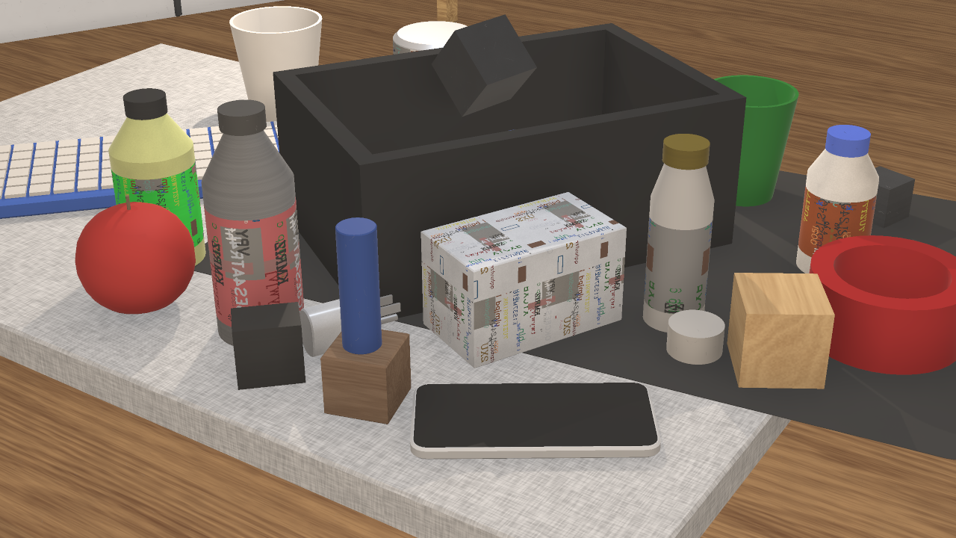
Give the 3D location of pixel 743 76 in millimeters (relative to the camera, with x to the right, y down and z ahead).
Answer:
(221, -160, 1078)

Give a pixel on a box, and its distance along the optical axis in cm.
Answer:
(522, 277), 83.7 cm

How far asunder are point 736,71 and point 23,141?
8.281 feet

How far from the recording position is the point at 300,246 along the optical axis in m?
1.005

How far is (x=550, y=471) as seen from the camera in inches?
29.52

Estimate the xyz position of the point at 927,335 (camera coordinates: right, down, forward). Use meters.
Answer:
(0.286, 0.042, 0.826)

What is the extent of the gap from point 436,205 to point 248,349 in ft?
0.533

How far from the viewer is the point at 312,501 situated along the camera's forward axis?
1.831m

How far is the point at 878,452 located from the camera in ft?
6.325

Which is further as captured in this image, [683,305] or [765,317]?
[683,305]

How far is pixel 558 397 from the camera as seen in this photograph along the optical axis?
31.61 inches

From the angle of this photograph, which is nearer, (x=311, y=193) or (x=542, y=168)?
(x=542, y=168)

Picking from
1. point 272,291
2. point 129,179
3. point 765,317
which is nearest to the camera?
point 765,317

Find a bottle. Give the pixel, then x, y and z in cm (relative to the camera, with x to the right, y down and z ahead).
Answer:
[679, 232], at (13.2, -2.4, 85.1)

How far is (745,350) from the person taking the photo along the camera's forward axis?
0.814 metres

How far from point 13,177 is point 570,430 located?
22.39 inches

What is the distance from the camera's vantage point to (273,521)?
179.0 centimetres

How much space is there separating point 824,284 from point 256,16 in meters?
0.646

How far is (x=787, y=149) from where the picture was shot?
295.9 centimetres
